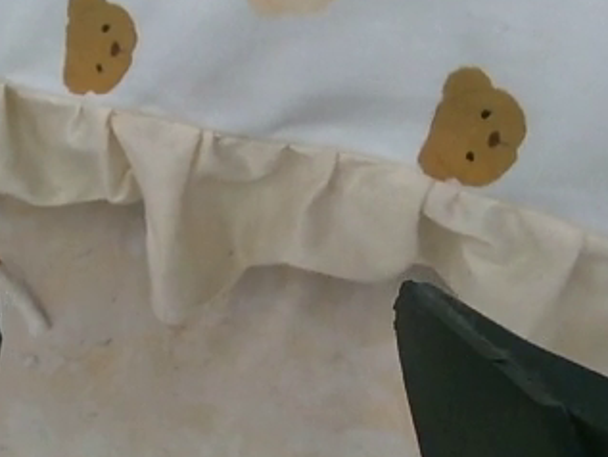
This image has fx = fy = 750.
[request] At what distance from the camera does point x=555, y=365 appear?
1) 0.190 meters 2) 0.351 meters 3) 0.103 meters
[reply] 3)
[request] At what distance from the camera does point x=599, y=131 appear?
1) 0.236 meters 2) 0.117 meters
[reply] 1)
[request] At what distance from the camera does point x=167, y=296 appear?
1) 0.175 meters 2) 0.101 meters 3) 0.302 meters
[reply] 3)
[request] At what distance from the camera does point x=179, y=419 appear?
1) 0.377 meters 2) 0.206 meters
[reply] 1)
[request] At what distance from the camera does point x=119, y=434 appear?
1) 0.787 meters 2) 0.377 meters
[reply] 2)
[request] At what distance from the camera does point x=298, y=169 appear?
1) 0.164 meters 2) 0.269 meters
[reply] 2)
